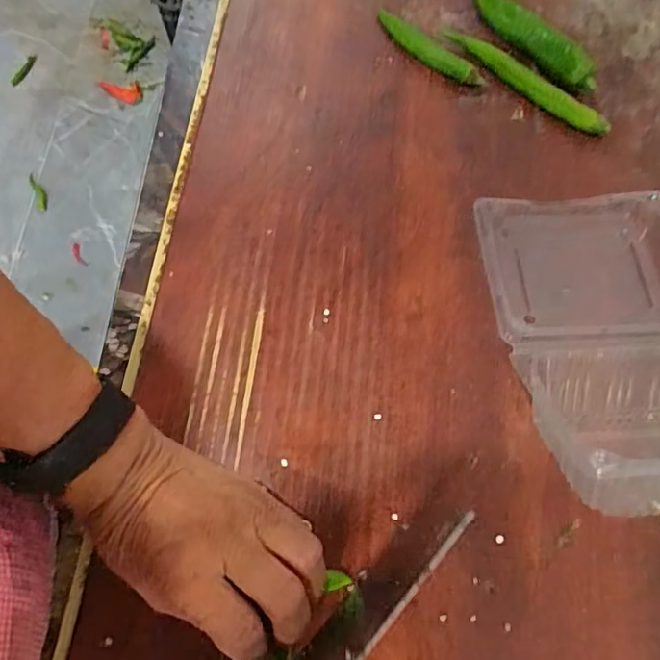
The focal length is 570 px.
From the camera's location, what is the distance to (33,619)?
273 millimetres

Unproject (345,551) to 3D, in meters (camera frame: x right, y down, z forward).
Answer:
(0.009, 0.126, 0.322)

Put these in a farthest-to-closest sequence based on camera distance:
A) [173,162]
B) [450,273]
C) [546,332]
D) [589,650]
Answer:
[173,162], [450,273], [546,332], [589,650]

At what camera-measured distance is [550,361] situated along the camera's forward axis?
0.338 m

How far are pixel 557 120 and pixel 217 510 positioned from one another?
401 mm

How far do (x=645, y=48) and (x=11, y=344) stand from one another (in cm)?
54.6

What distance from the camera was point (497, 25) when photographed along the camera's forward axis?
0.505 metres

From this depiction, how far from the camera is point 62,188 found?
4.305 ft

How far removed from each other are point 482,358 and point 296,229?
161 mm

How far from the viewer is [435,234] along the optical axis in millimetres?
421

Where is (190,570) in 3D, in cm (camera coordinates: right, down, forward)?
(-6.3, 10.9, 25.6)

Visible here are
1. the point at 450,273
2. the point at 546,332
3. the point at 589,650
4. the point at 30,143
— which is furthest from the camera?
the point at 30,143

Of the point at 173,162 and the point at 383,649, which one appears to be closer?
the point at 383,649

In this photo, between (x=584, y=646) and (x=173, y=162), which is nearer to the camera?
(x=584, y=646)

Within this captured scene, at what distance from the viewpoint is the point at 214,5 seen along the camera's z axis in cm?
51.8

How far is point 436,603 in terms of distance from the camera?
313mm

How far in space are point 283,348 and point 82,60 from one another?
1.407m

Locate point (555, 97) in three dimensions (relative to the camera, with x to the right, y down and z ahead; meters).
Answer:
(0.184, -0.190, 0.463)

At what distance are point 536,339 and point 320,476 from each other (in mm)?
159

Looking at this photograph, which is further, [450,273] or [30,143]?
[30,143]

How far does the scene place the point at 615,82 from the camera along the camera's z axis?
1.576 feet

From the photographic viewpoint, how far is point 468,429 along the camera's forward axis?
1.159 ft

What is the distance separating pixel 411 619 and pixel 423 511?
5.7 cm
